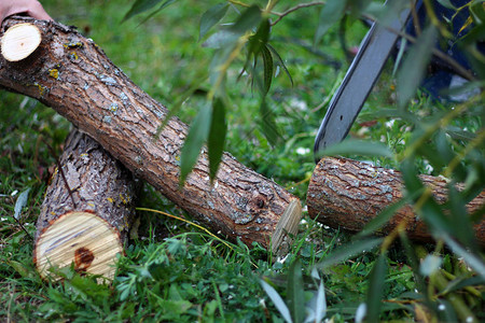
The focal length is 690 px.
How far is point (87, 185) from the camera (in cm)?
93.6
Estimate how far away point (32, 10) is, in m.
1.04
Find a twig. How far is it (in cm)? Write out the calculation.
Pixel: (433, 51)
Edge pixels: (362, 13), (475, 79)
Size in the image = √((475 − 362)² + (79 − 13)²) = 131 px
True size ≈ 13.7 cm
Distance = focal length × true size / size in the image = 690 × 13.7 / 131 = 72.2 cm
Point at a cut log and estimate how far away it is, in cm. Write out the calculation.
Pixel: (84, 210)
Edge pixels: (74, 268), (98, 144)
Size in the image = √((98 − 74)² + (268 − 144)²) = 126 px
True size ≈ 16.4 cm
Distance = focal length × true size / size in the image = 690 × 16.4 / 126 = 89.8 cm
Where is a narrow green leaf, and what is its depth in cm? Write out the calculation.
Pixel: (217, 136)
Edge pixels: (211, 180), (219, 98)
Size in the image = √((219 − 211)² + (180 − 98)²) = 82 px
True size ≈ 8.5 cm
Distance = focal length × true size / size in the image = 690 × 8.5 / 82 = 71.5 cm
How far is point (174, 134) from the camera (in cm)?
97.8
